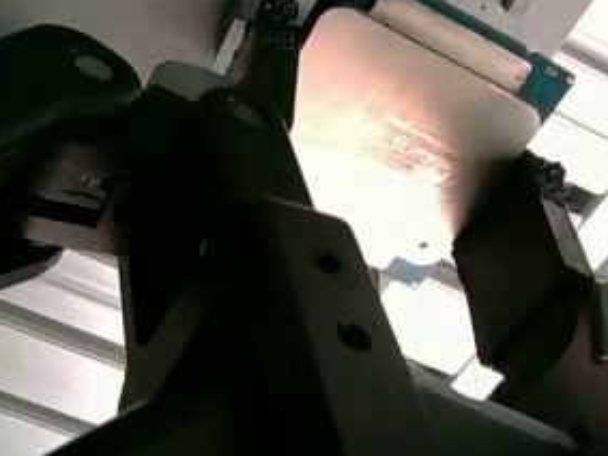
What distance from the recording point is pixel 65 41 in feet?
0.35

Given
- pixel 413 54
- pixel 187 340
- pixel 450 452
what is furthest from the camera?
pixel 413 54

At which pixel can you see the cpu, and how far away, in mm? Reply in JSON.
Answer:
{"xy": [407, 130], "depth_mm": 142}

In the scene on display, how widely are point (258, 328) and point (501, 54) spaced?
76mm

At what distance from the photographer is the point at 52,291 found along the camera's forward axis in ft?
0.89

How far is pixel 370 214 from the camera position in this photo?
152 millimetres

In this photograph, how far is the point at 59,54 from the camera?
0.344 feet

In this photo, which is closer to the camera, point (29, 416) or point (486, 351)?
point (486, 351)

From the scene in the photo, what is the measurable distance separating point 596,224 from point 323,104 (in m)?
0.14

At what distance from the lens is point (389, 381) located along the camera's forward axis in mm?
77

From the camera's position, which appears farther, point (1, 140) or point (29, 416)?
point (29, 416)

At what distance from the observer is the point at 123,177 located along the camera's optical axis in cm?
10.6

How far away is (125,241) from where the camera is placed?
10.9cm

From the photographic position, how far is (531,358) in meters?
0.13

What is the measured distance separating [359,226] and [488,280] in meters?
0.03

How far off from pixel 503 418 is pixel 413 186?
0.07 meters

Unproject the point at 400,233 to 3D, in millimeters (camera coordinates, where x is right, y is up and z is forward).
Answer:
(18, -1, 155)

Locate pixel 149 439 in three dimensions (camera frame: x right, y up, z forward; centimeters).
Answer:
(-1.3, -1.7, 7.1)
